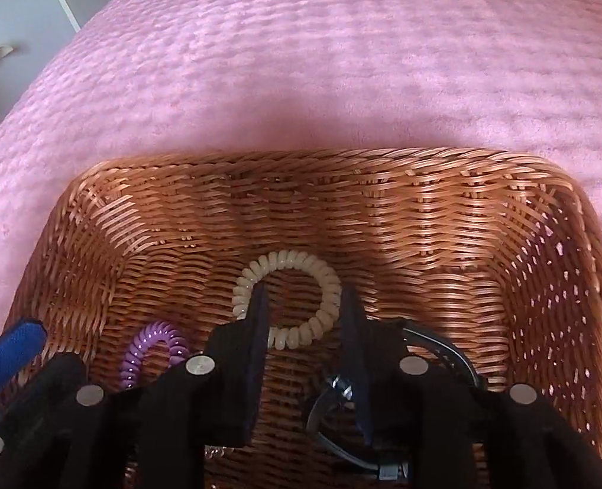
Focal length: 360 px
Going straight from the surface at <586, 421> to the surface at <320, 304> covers 132mm.
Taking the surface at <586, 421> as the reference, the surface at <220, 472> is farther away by 56mm.
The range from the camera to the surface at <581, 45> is 267mm.
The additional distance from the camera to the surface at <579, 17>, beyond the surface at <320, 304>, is 122mm.
